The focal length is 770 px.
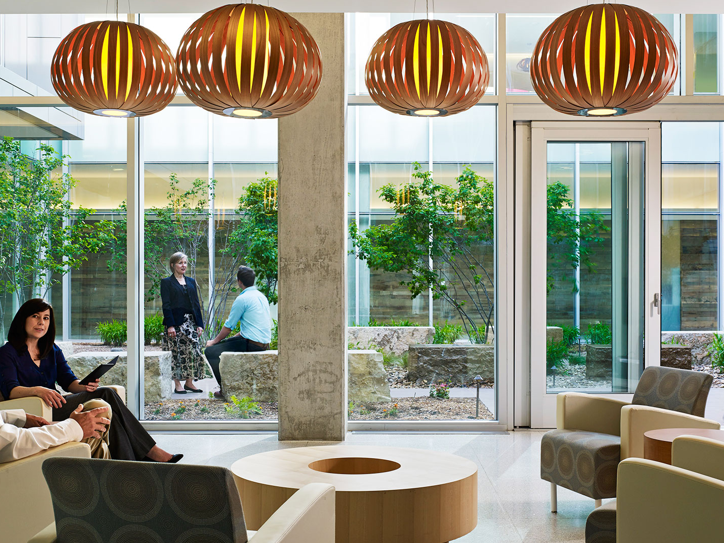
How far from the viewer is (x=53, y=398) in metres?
4.38

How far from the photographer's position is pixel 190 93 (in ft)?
10.9

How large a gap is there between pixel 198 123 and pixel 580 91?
4.35 m

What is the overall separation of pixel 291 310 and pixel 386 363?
1114 millimetres

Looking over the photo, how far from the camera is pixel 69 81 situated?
3.66 metres

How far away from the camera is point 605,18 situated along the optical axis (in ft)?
10.4

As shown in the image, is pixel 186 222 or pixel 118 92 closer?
pixel 118 92

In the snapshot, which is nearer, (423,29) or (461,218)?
(423,29)

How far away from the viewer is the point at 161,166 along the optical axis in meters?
6.85

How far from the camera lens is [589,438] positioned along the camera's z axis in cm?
428

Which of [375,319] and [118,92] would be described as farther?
[375,319]

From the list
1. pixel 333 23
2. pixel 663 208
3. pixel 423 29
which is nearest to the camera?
pixel 423 29

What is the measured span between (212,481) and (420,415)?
4942mm

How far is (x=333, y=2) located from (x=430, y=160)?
7.46 ft

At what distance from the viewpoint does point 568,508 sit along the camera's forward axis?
4.48m

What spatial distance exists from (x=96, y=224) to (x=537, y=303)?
3.93 metres

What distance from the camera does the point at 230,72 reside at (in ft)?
10.5

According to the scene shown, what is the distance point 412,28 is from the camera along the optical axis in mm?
3673

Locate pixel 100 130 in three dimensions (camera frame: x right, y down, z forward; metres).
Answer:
(-2.31, -1.24, 6.87)

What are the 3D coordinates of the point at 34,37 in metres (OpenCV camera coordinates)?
(-2.86, -2.05, 6.82)

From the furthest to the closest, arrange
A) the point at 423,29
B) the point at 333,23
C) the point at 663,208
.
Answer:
the point at 663,208 → the point at 333,23 → the point at 423,29

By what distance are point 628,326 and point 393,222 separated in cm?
225

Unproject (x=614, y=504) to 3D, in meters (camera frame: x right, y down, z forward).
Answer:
(0.99, 0.92, 2.99)
